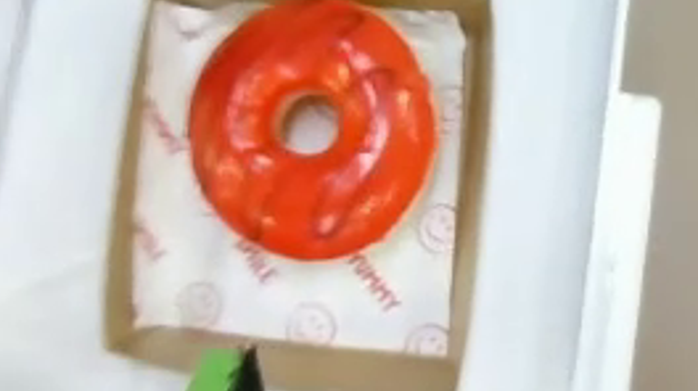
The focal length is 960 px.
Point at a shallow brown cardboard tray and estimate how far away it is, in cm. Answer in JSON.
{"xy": [334, 371], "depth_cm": 32.4}
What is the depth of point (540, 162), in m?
0.345
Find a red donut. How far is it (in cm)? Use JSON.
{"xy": [329, 204], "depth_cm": 31.7}
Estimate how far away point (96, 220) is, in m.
0.364
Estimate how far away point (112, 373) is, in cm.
34.9
